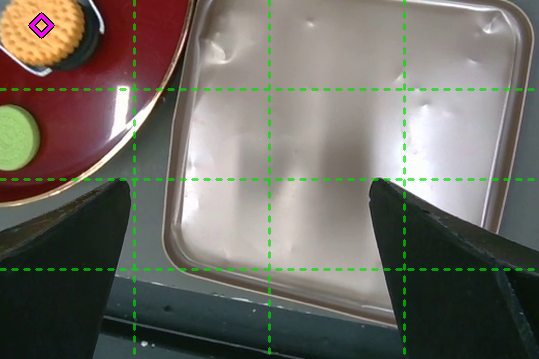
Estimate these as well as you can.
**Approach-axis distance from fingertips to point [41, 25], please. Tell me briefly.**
Estimated 12.0 cm.

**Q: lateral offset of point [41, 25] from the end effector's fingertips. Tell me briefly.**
Should be 12.4 cm left.

